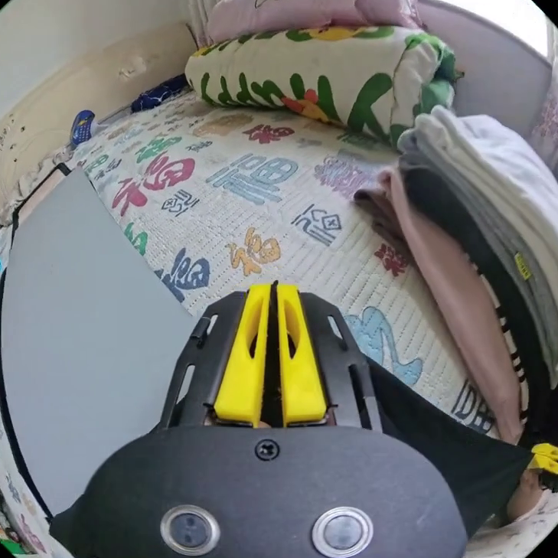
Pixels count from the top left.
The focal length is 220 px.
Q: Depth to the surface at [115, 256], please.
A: 37 cm
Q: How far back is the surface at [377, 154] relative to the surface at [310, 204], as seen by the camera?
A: 10 cm
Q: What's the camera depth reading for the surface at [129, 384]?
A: 25 cm
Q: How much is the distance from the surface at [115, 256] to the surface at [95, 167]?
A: 78 cm
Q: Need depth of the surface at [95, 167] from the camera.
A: 70 cm
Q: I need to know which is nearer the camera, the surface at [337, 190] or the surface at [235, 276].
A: The surface at [235, 276]
